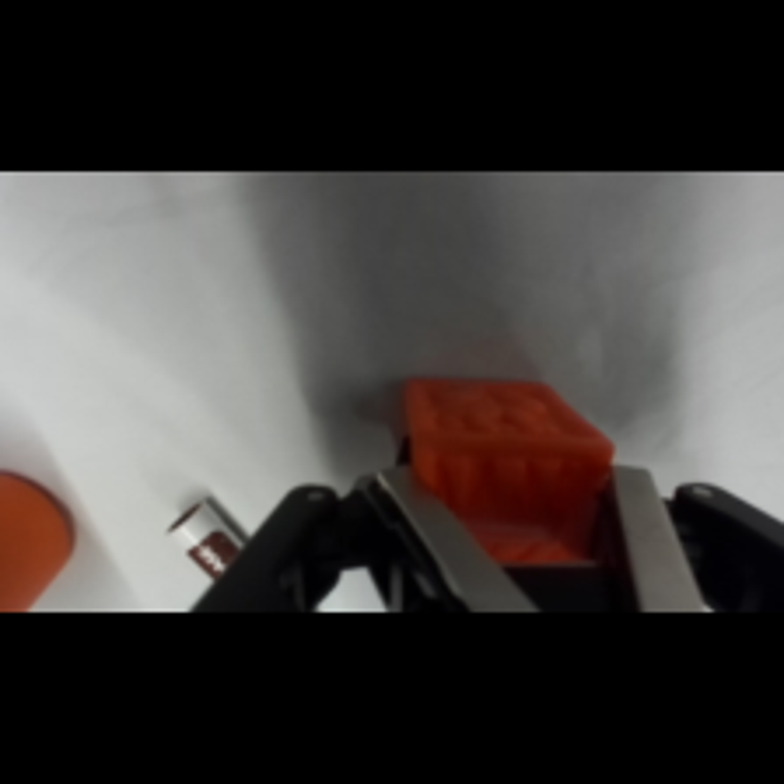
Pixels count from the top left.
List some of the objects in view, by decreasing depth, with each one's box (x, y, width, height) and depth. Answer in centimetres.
1. small white cylinder: [168, 500, 80, 81], 16.9 cm
2. orange round object: [0, 472, 74, 140], 16.8 cm

